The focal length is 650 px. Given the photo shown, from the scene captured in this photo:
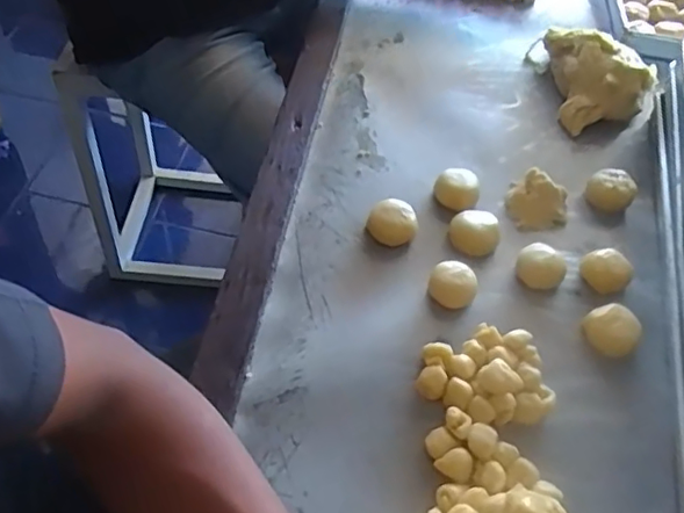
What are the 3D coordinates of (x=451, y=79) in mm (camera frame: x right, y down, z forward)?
(116, -188, 690)

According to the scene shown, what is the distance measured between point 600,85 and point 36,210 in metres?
1.225

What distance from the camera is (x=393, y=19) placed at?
2.427 feet

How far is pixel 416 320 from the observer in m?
0.499

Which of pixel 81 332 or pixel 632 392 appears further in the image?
pixel 632 392

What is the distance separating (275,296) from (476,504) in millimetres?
205

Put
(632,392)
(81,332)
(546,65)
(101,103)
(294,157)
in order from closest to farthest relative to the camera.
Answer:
1. (81,332)
2. (632,392)
3. (294,157)
4. (546,65)
5. (101,103)

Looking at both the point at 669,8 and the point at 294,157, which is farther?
the point at 669,8

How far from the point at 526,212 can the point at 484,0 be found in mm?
342

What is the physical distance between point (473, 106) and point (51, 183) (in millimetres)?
1081

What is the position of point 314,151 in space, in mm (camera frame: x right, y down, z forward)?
(-25, -96, 594)

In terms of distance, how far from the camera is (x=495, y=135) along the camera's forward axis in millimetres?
646

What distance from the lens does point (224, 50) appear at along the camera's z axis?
781mm

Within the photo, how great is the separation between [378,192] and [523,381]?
0.213 metres

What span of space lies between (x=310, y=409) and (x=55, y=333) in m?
0.185

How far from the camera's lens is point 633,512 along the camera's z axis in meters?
0.432

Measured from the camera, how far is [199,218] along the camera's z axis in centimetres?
142.9

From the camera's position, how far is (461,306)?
1.664 feet

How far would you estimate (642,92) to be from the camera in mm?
657

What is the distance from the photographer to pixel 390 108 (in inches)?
25.53

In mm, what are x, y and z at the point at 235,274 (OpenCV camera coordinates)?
(-81, 14, 493)

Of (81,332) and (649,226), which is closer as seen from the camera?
(81,332)

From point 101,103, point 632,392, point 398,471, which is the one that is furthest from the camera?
point 101,103
